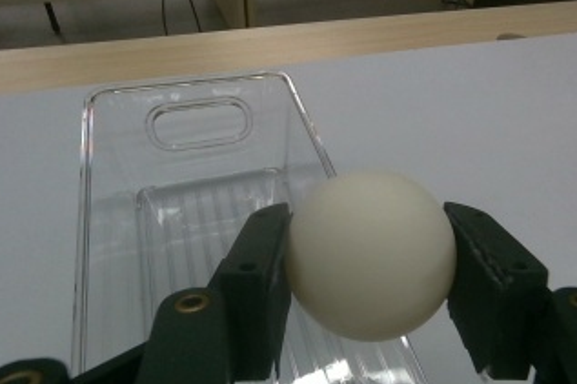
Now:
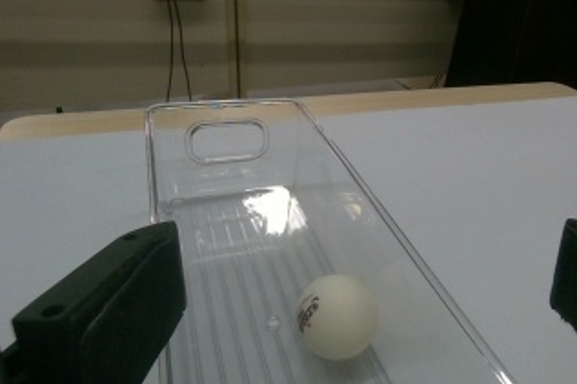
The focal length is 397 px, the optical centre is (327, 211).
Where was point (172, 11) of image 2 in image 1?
out of view
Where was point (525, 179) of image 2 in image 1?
[564, 154]
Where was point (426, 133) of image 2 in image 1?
[452, 85]
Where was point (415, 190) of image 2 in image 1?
[431, 171]
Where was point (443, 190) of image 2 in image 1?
[463, 171]
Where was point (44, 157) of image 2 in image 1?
out of view
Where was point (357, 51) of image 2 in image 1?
out of view
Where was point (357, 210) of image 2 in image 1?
hidden
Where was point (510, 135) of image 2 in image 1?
[554, 87]
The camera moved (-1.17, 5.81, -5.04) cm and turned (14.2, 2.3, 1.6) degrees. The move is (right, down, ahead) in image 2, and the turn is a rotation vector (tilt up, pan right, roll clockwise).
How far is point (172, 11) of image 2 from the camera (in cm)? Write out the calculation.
Match in image 1: out of view, so can't triangulate
Depth by eye ≈ 127.3 cm
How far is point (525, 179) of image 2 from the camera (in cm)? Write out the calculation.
Match in image 1: (564, 154)
Lens distortion: small
With the camera's turn undone = (564, 154) rotated by (-14.2, -2.3, -1.6) degrees = (541, 247)
Disparity in y = 247 - 179 = 68 px
Pixels from centre = 247 - 211 = 36 px
Depth = (focal length * move down - pixels from centre * move ahead) / disparity = (397 * 5.81 - 36 * (-5.04)) / 68 = (2306.57 - (-181.44)) / 68 = 2488.01 / 68 = 36.6 cm
